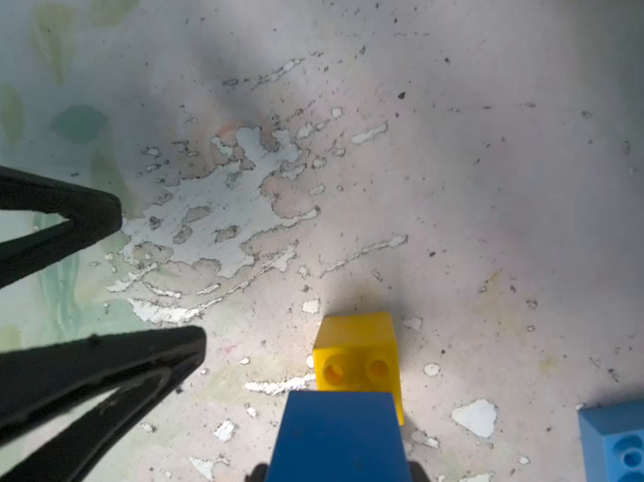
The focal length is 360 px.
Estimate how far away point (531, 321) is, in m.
0.167
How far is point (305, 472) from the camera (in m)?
0.078
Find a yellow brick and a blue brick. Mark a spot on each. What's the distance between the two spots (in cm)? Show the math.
Yellow brick: pixel (357, 348), depth ≈ 13.7 cm
Blue brick: pixel (634, 442), depth ≈ 15.1 cm
Gap in the image plane ≈ 12.3 cm
Depth gap = 15.1 - 13.7 = 1.4 cm
Total distance = sqrt(gap in the image plane^2 + depth gap^2) = sqrt(12.3^2 + 1.4^2) = 12.4 cm
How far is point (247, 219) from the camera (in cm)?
16.9
